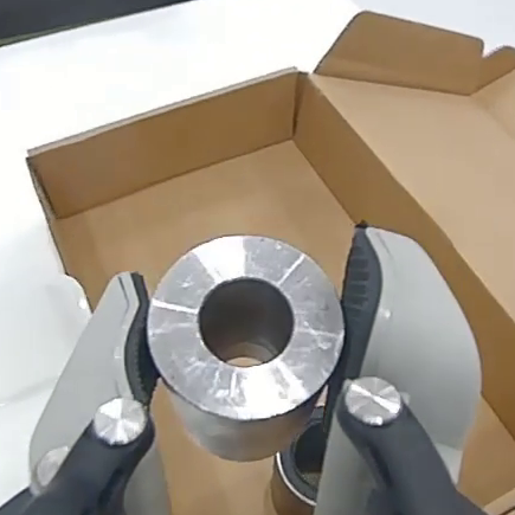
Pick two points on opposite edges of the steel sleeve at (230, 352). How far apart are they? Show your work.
True span ~ 3.9 cm
Opposite edges: (166, 384), (339, 300)
Apparent span = sqrt((339 - 166)**2 + (384 - 300)**2) = 192 px
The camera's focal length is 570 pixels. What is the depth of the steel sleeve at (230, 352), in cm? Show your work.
Depth = focal length * true span / apparent span = 570 * 3.9 / 192 = 11.6 cm
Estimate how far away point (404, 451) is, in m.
0.08
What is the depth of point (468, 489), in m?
0.32
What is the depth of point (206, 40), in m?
0.55
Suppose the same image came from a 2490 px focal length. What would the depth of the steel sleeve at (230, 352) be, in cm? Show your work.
Depth = focal length * true span / apparent span = 2490 * 3.9 / 192 = 50.6 cm
